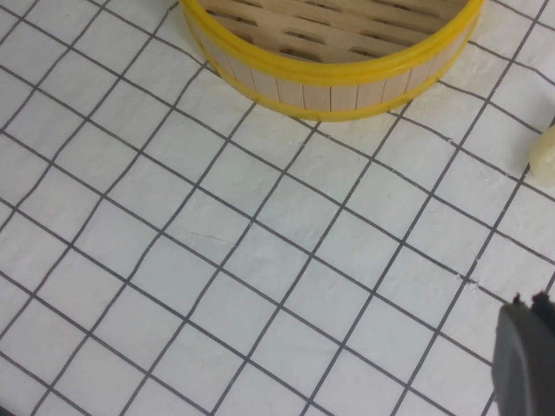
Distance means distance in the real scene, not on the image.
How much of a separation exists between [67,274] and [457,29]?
30.3 cm

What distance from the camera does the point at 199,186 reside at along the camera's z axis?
14.98 inches

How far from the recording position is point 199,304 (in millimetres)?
355

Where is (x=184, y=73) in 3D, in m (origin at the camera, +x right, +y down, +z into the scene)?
(-0.070, -0.102, 0.408)

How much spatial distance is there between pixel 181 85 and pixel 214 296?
0.16 m

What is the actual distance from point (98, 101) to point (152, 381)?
20.7 cm

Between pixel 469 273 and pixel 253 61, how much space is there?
19.8 cm

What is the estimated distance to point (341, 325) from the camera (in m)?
0.34

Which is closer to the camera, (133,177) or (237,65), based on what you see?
(237,65)

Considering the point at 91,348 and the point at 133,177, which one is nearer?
the point at 91,348

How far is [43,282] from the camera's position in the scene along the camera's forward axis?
37.1 cm

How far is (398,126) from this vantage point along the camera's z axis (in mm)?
377

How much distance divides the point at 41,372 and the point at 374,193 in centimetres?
24.9

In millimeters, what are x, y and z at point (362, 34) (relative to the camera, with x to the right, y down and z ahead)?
(61, -124, 374)

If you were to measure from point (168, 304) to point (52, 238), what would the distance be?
0.10 metres

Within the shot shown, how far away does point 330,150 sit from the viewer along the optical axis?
378 millimetres

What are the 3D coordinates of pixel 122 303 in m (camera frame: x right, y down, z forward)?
(-0.103, 0.064, 0.361)

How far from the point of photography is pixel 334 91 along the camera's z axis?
0.34 m

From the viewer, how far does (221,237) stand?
0.37 meters

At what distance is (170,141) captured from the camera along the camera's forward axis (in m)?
0.39
